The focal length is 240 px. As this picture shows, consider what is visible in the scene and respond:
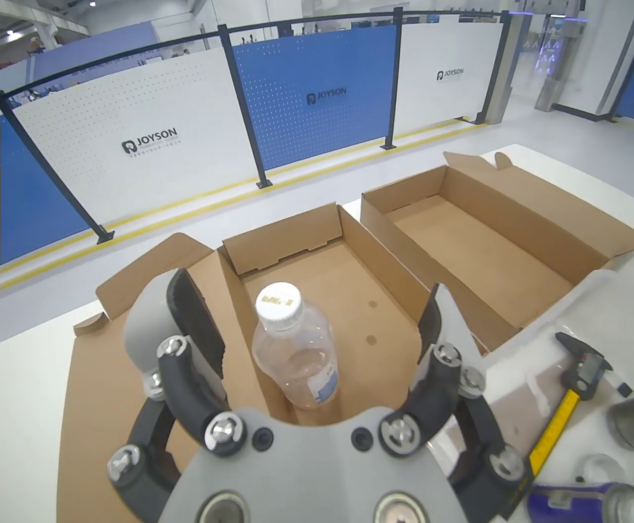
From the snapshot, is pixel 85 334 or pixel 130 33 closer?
pixel 85 334

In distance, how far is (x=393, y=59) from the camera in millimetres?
2047

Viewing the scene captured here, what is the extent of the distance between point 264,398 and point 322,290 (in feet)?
0.626

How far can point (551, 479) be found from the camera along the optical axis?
0.199m

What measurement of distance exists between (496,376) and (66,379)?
1.894 feet

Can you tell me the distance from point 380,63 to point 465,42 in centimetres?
101.2

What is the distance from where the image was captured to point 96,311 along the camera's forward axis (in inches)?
15.46

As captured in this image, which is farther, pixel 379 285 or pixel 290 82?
pixel 290 82

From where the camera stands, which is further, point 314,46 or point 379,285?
point 314,46

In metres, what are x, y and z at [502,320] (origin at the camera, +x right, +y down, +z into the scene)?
(0.210, 0.054, 0.253)

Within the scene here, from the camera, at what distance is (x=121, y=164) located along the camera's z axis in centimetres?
176.9

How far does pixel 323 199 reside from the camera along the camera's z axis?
2.011 m

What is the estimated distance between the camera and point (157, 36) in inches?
61.86

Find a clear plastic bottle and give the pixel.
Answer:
(296, 355)

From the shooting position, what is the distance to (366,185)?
207.7 centimetres

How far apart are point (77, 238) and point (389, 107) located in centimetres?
322.7

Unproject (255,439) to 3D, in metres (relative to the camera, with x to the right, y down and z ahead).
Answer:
(-0.015, 0.044, 0.060)

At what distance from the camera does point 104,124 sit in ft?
5.144
